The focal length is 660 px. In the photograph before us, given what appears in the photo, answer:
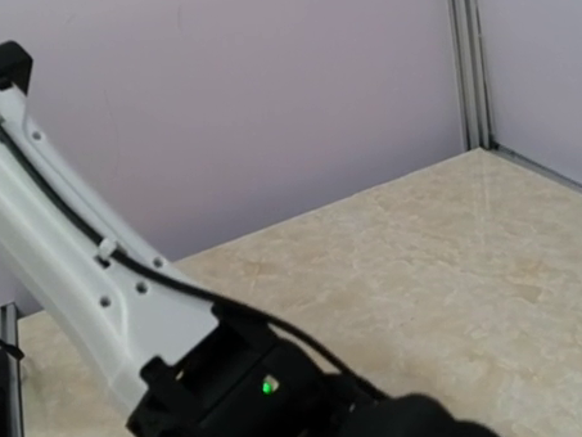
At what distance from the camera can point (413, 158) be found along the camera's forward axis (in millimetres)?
1008

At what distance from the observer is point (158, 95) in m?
0.814

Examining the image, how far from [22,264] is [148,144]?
0.541m

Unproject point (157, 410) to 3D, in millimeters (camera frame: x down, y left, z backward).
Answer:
(84, 58, -279)

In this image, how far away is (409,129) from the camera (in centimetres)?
98.7

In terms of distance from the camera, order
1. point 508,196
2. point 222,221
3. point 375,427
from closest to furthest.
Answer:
point 375,427 → point 508,196 → point 222,221

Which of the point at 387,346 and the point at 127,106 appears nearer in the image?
the point at 387,346

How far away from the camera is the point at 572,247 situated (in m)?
0.695

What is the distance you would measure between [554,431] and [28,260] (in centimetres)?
40.5

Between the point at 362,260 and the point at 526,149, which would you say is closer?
the point at 362,260

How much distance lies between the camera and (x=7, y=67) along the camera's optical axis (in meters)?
0.337

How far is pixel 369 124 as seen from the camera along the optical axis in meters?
0.954

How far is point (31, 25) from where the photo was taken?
720 mm

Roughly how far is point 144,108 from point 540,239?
19.90 inches

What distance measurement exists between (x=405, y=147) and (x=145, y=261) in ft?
2.435

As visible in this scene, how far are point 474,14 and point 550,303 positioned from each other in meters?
0.500

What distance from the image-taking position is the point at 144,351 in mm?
281

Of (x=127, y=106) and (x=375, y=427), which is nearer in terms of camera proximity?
(x=375, y=427)

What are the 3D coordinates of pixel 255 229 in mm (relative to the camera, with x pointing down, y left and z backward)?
(16, 51, -938)

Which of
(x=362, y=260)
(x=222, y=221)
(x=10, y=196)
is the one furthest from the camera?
(x=222, y=221)

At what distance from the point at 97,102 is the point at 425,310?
46.4 centimetres

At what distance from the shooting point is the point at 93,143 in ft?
2.632

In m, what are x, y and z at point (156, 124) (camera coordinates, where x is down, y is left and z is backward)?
(-0.121, 0.173, -0.825)
